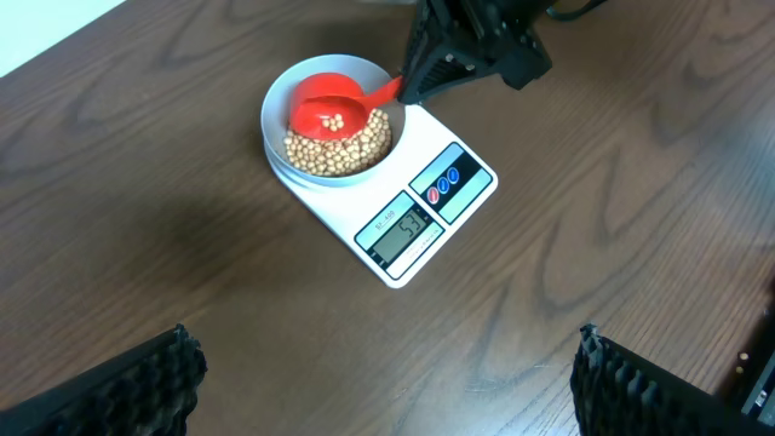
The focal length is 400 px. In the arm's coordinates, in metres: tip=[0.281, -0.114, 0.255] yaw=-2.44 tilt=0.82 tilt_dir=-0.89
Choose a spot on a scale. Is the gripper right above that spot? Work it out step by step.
Scale: at (396, 207)
Spot straight below the gripper: (381, 364)
Gap right in the image ≈ 0.011 m
Gap up in the image ≈ 0.136 m
Image right, in the arm's axes = (cos(yaw), sin(yaw)) = (cos(-2.44), sin(-2.44)) = (-0.764, -0.645)
Image up, in the arm's axes = (-sin(yaw), cos(yaw)) = (0.645, -0.764)
Move = gap right × image right + gap up × image up = 0.011 × (-0.764, -0.645) + 0.136 × (0.645, -0.764) = (0.079, -0.111) m
New position = tip + move = (0.281, -0.114) + (0.079, -0.111) = (0.360, -0.225) m
Distance to move = √(0.079² + (-0.111)²) = 0.136 m
Lined up (within 0.02 m)? 0.136 ≥ 0.02, so no
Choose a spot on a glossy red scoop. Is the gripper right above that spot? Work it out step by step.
Glossy red scoop: at (327, 96)
Spot straight below the gripper: (381, 364)
Gap right in the image ≈ -0.046 m
Gap up in the image ≈ 0.191 m
Image right, in the arm's axes = (cos(yaw), sin(yaw)) = (cos(-2.44), sin(-2.44)) = (-0.764, -0.645)
Image up, in the arm's axes = (-sin(yaw), cos(yaw)) = (0.645, -0.764)
Move = gap right × image right + gap up × image up = -0.046 × (-0.764, -0.645) + 0.191 × (0.645, -0.764) = (0.158, -0.116) m
New position = tip + move = (0.281, -0.114) + (0.158, -0.116) = (0.439, -0.230) m
Distance to move = √(0.158² + (-0.116)²) = 0.196 m
Lined up (within 0.02 m)? 0.196 ≥ 0.02, so no
